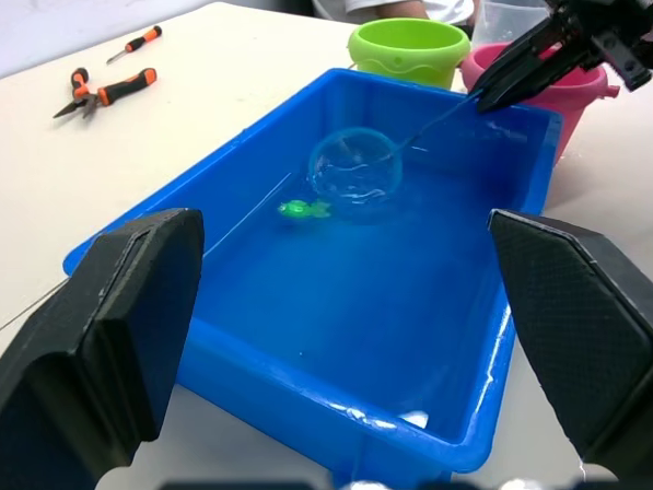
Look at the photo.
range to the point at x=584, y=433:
6.8 centimetres.
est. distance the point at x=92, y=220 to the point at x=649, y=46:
37.3 centimetres.
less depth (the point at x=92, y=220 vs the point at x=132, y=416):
The point at x=132, y=416.
